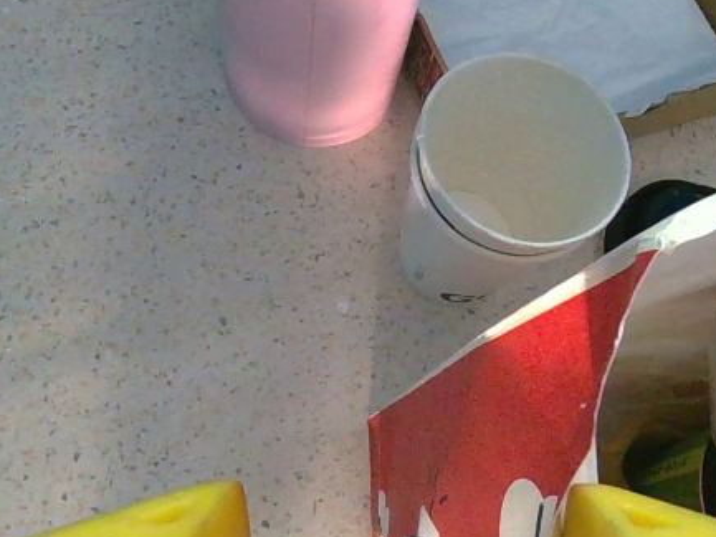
The camera is separated from the spot at pixel (634,440) by 0.310 m.
The distance from the camera to the spot at pixel (171,448) comes out to 0.321 m.
From the viewpoint of this photo, the spot at pixel (334,506) is 0.320 m away.
In terms of distance to the camera, between the spot at pixel (116,466) and the spot at pixel (437,223) the larger belongs to the spot at pixel (116,466).
In camera coordinates, the spot at pixel (620,298) has a depth of 0.090 m.
Taking depth into account, the spot at pixel (634,440) and the spot at pixel (400,17) are 0.236 m apart.
The spot at pixel (400,17) appears at a camera distance of 0.307 m.
